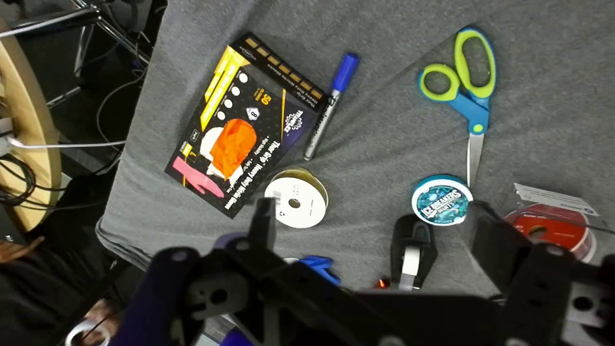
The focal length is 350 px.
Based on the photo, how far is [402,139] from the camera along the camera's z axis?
47.2 cm

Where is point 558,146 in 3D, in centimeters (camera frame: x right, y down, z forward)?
(30.2, -3.4, 42.6)

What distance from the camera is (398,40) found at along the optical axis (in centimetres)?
40.5

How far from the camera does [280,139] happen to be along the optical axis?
1.486ft

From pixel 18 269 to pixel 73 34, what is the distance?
0.851m

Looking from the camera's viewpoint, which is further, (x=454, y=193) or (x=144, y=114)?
(x=144, y=114)

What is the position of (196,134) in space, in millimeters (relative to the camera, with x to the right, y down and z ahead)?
(-153, -55, 486)

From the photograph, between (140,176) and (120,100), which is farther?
(120,100)

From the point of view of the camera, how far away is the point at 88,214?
1.068m

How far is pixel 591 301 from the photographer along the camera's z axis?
0.113 metres

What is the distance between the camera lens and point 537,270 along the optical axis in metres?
0.098

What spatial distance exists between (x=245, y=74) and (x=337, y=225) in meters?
0.290

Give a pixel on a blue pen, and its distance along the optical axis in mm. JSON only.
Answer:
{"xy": [331, 105], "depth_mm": 459}

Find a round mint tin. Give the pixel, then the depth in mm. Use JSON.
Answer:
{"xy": [442, 199], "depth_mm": 491}

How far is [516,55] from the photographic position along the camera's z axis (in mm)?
384

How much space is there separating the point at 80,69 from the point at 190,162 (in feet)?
3.970

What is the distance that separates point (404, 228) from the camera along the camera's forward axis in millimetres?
523

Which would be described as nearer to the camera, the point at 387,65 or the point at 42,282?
the point at 387,65

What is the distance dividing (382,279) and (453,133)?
305 millimetres
